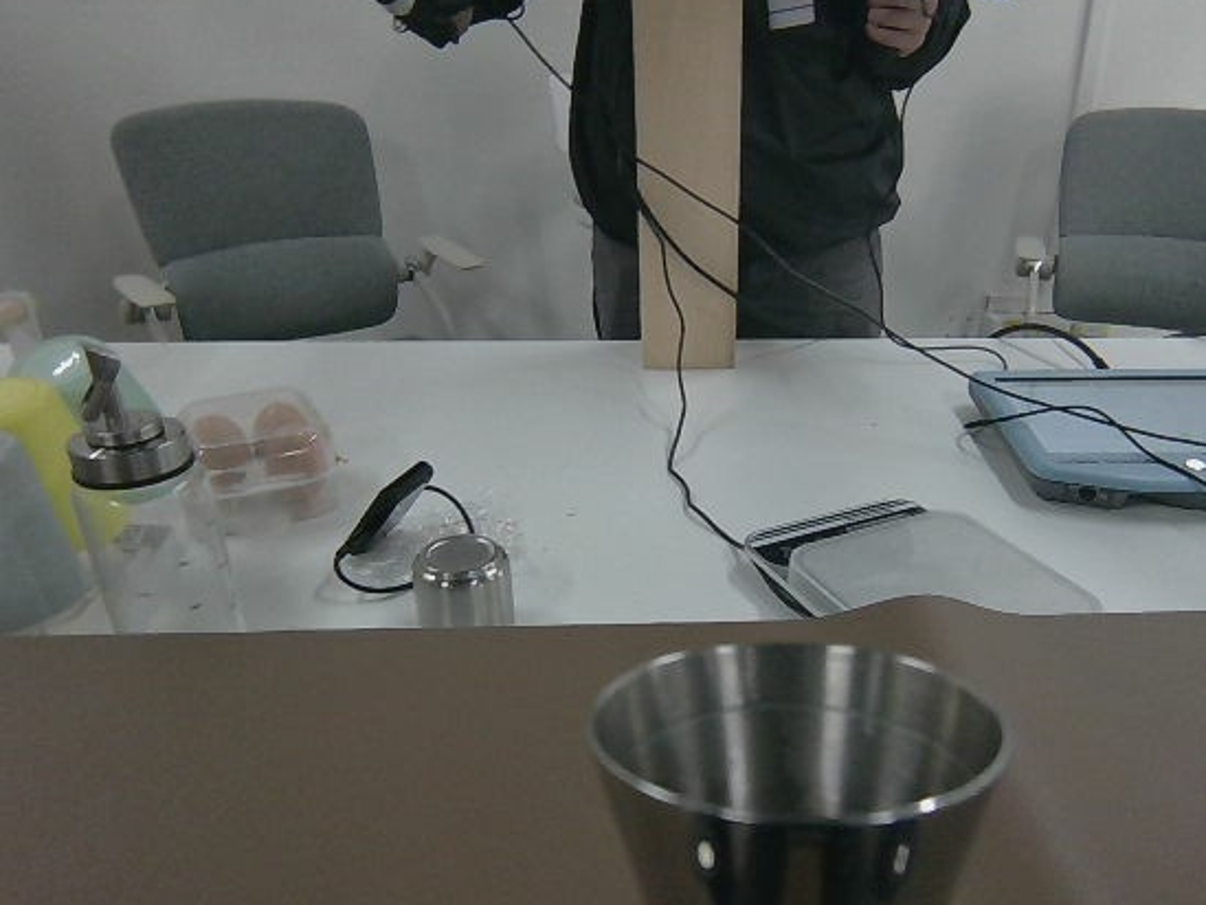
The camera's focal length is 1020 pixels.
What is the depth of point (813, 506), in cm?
78.4
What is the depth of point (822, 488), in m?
0.81
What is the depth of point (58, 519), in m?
0.50
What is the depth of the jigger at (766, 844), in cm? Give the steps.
True size ≈ 5.8 cm
Edge pixels: (627, 844), (967, 844)
Size in pixels = 967 - 627 = 340 px
Distance = focal length × true size / size in pixels = 1020 × 5.8 / 340 = 17.4 cm
